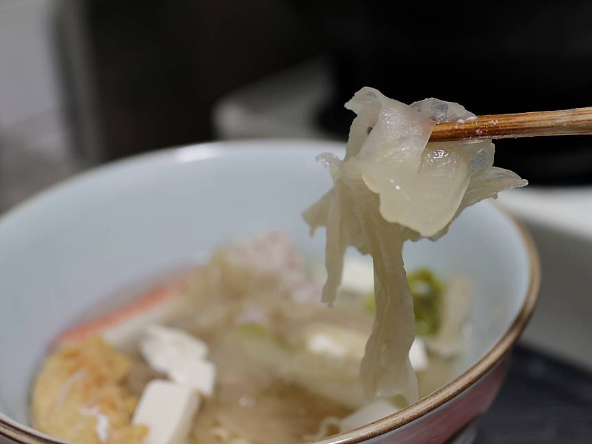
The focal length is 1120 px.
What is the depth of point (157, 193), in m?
0.287
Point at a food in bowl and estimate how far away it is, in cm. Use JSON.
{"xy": [239, 356], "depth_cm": 27.3}
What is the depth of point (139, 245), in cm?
28.7
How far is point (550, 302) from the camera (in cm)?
33.8
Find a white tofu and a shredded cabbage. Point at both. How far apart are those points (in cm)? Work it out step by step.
White tofu: pixel (170, 347), depth ~ 27.2 cm
Shredded cabbage: pixel (398, 213), depth ~ 22.0 cm
Difference in the image plane ~ 6.6 cm
Depth difference = 27.2 - 22.0 = 5.2 cm
Distance = sqrt(difference in the image plane**2 + depth difference**2) = sqrt(6.6**2 + 5.2**2) = 8.4 cm
